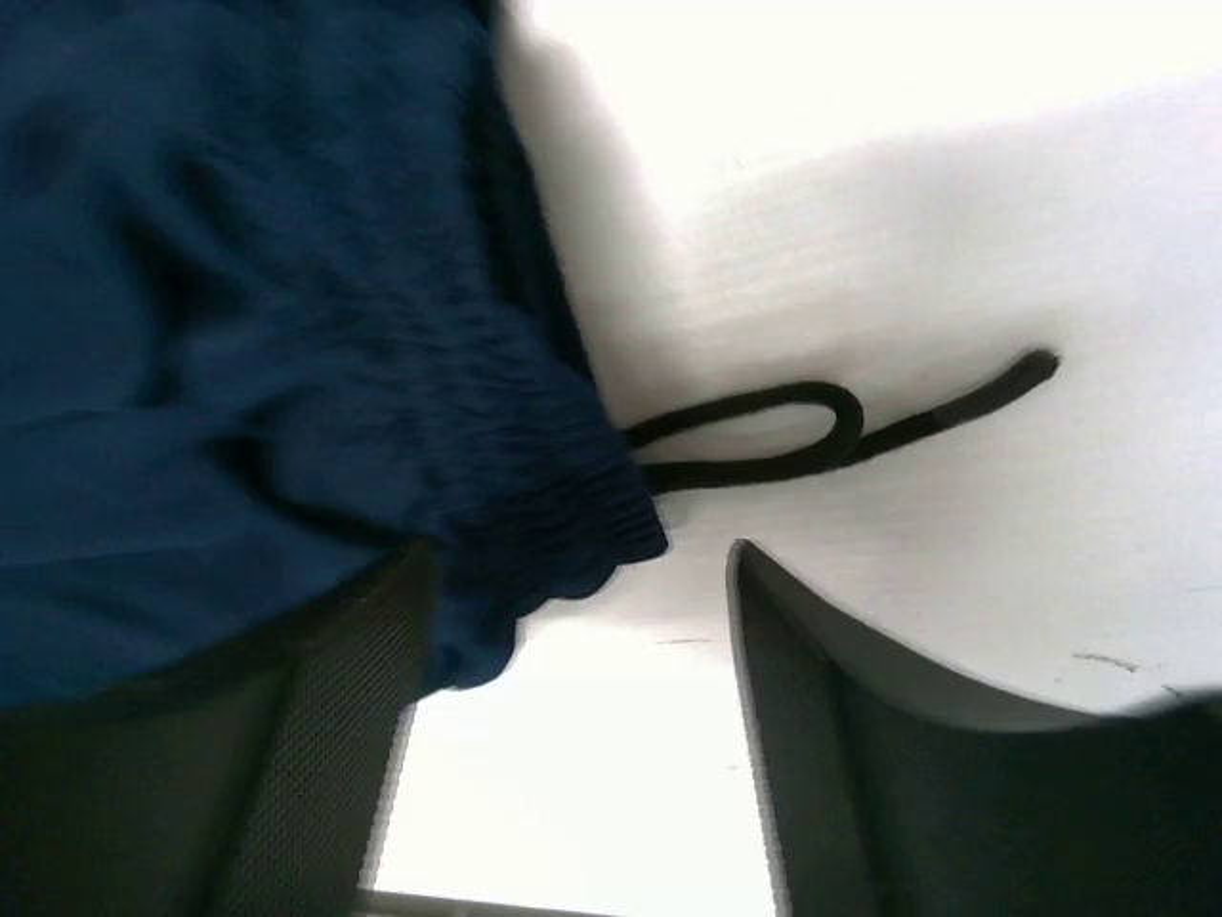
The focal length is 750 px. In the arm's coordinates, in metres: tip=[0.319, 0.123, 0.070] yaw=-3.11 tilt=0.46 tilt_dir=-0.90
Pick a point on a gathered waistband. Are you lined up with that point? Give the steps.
Gathered waistband: at (554, 476)
Where the gripper would land: (635, 454)
Error right in the picture: about -0.020 m
Error up in the picture: about -0.008 m
Picture right, in the arm's axes = (cos(yaw), sin(yaw)) = (cos(-3.11), sin(-3.11)) = (-1.000, -0.032)
Picture up, in the arm's axes = (-sin(yaw), cos(yaw)) = (0.032, -1.000)
Move = error right * picture right + error up * picture up = -0.020 * (-1.000, -0.032) + (-0.008) * (0.032, -1.000) = (0.020, 0.009) m
Goal = tip + move = (0.319, 0.123) + (0.020, 0.009) = (0.339, 0.132) m
Length of the move = sqrt(0.020^2 + 0.009^2) = 0.022 m
Lined up (within 0.02 m)? 0.022 >= 0.02, so no
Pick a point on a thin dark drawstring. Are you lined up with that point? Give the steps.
Thin dark drawstring: at (821, 428)
Where the gripper would land: (635, 454)
Error right in the picture: about 0.043 m
Error up in the picture: about 0.006 m
Picture right, in the arm's axes = (cos(yaw), sin(yaw)) = (cos(-3.11), sin(-3.11)) = (-1.000, -0.032)
Picture up, in the arm's axes = (-sin(yaw), cos(yaw)) = (0.032, -1.000)
Move = error right * picture right + error up * picture up = 0.043 * (-1.000, -0.032) + 0.006 * (0.032, -1.000) = (-0.043, -0.007) m
Goal = tip + move = (0.319, 0.123) + (-0.043, -0.007) = (0.276, 0.116) m
Length of the move = sqrt((-0.043)^2 + (-0.007)^2) = 0.044 m
Lined up (within 0.02 m)? 0.044 >= 0.02, so no
